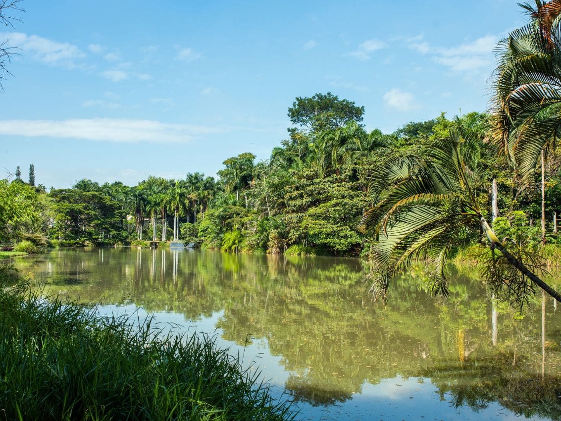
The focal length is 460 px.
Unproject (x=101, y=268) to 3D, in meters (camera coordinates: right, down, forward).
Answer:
(-9.00, 2.89, 22.77)

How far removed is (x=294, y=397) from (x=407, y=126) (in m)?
49.5

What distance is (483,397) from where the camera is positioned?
561 cm

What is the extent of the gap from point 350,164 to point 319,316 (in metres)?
20.0

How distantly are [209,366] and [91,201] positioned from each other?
5964 cm

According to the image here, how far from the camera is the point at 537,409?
5.21m

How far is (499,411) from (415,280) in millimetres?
12522

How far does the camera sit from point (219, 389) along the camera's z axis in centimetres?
397

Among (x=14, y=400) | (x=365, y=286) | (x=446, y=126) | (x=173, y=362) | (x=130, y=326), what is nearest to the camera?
(x=14, y=400)

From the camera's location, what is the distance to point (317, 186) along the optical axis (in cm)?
3064

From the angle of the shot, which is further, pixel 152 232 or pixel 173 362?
pixel 152 232

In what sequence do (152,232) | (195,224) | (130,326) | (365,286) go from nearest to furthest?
(130,326) → (365,286) → (195,224) → (152,232)

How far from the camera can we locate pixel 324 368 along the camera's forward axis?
685cm

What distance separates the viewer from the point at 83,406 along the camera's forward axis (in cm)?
306

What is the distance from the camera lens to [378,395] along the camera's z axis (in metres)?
5.75

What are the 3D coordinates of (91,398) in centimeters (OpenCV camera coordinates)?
(-123, 123, 296)

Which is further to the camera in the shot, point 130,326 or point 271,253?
point 271,253

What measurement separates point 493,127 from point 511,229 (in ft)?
44.7

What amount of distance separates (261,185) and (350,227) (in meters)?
11.2

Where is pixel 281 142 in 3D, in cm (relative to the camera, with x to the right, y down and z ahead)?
(14, -708, 4785)

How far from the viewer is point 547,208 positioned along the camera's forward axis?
2489cm

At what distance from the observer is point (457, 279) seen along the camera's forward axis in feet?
56.3

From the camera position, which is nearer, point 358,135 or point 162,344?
point 162,344
